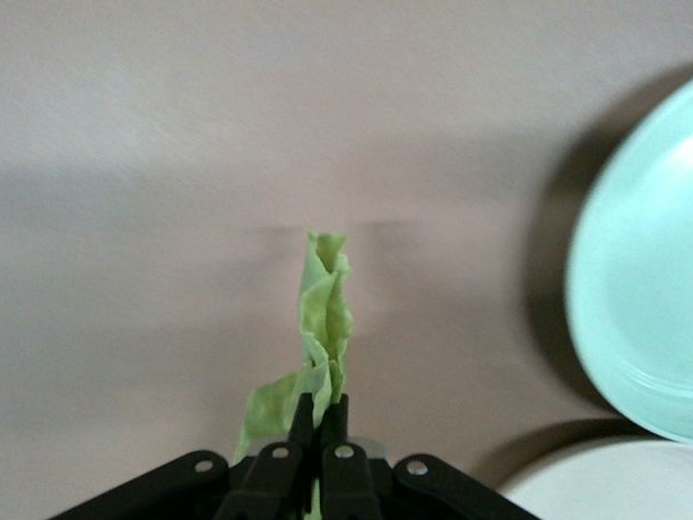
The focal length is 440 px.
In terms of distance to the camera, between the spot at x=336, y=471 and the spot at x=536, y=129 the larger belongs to the spot at x=536, y=129.
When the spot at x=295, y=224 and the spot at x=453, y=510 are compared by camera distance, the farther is the spot at x=295, y=224.
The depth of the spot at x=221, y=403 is 9.8 in.
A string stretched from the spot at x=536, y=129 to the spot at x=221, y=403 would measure 8.7 in.
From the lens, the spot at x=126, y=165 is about 8.4 in away.
